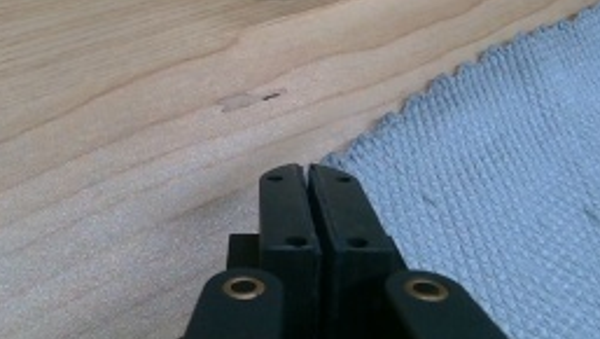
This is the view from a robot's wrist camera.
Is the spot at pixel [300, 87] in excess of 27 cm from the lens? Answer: nope
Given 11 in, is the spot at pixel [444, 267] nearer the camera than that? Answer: yep
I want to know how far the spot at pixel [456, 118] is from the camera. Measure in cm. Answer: That's 14.9 cm.
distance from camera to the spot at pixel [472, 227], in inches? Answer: Roughly 5.1 in.
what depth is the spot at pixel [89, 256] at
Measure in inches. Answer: It's roughly 3.8 in from the lens.
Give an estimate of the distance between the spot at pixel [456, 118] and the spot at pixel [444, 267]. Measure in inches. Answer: About 1.9 in.
